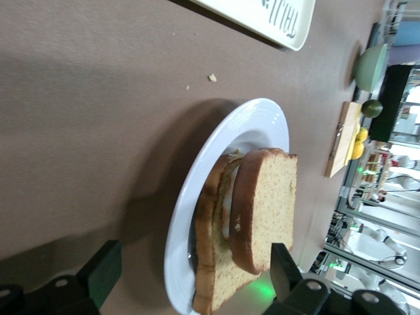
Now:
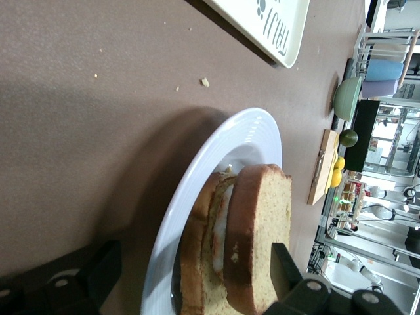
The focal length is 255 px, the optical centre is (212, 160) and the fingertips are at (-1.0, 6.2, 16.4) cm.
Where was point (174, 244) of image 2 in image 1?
[188, 216]
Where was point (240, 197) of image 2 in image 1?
[243, 179]
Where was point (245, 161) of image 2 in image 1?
[254, 143]
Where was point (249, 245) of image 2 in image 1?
[249, 217]
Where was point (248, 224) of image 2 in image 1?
[248, 200]
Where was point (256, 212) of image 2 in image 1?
[256, 191]
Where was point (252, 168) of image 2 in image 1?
[255, 153]
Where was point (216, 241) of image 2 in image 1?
[225, 213]
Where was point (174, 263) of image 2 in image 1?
[190, 231]
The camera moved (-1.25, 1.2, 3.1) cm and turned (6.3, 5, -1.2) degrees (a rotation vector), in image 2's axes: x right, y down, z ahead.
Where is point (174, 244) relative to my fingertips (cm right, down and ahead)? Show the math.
Match in image 1: (188, 216)
Lens distortion: small
Without the rotation = (188, 216) rotated by (-6.3, -5, 1.2) degrees = (163, 246)
Parallax in x = 163 − 174 = -11 px
Pixels from centre = 163 − 212 = -49 px
Depth = (focal length × move right − pixels from centre × move ahead) / parallax = (255 × (-1.25) − (-49) × 3.1) / (-11) = (-318.75 − (-151.9)) / (-11) = -166.85 / (-11) = 15.2 cm
Right of the camera = (x − centre x) × depth / focal length = (174 − 212) × 15.2 / 255 = -2.3 cm
Down from the camera = (y − centre y) × depth / focal length = (244 − 160) × 15.2 / 255 = 5.0 cm
Offset = (right, down, depth) − fingertips = (-2.3, 5.0, 15.2) − (-1.0, 6.2, 16.4) = (-1.3, -1.2, -1.2) cm
Between the fingers? maybe
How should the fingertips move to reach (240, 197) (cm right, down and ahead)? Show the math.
Match in image 1: (243, 179)
Lens distortion: small
Without the rotation = (243, 179) rotated by (-6.3, -5, 1.2) degrees = (220, 208)
Parallax in x = 220 − 240 = -20 px
Pixels from centre = 220 − 212 = 8 px
Depth = (focal length × move right − pixels from centre × move ahead) / parallax = (255 × (-1.25) − 8 × 3.1) / (-20) = (-318.75 − 24.8) / (-20) = -343.55 / (-20) = 17.2 cm
Right of the camera = (x − centre x) × depth / focal length = (240 − 212) × 17.2 / 255 = 1.9 cm
Down from the camera = (y − centre y) × depth / focal length = (197 − 160) × 17.2 / 255 = 2.5 cm
Offset = (right, down, depth) − fingertips = (1.9, 2.5, 17.2) − (-1.0, 6.2, 16.4) = (2.9, -3.7, 0.8) cm
Between the fingers? no
